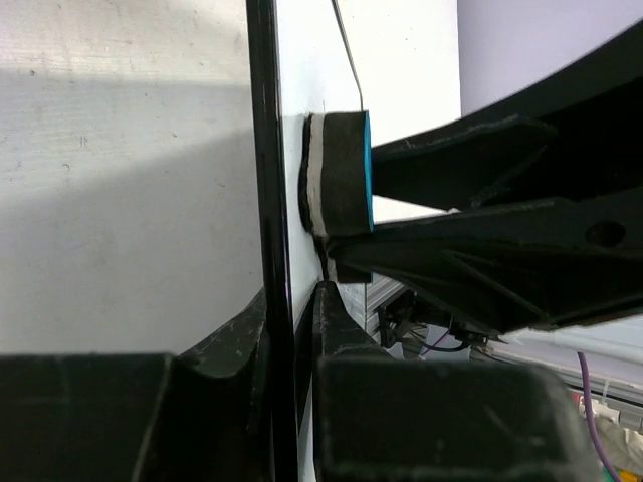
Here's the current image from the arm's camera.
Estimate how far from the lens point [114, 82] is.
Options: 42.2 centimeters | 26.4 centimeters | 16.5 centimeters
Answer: 26.4 centimeters
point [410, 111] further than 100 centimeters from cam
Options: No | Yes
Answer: No
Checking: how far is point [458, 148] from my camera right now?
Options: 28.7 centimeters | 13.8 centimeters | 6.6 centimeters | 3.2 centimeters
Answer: 13.8 centimeters
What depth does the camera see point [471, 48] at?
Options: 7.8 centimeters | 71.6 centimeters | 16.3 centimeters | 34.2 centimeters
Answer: 71.6 centimeters
